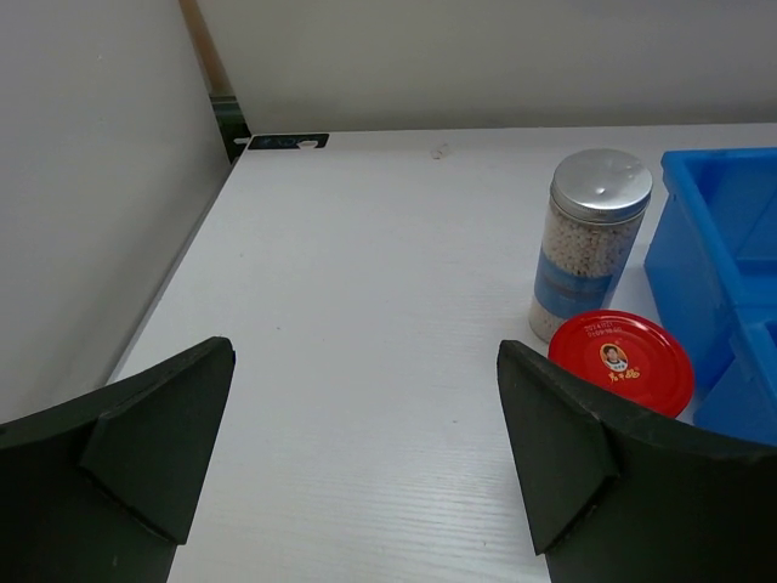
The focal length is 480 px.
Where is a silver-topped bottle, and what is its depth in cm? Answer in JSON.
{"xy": [600, 187], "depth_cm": 29.0}
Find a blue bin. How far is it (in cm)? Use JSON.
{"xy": [710, 264], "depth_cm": 29.3}
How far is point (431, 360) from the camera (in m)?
0.40
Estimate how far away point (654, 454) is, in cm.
6.3
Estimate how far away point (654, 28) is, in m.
0.51
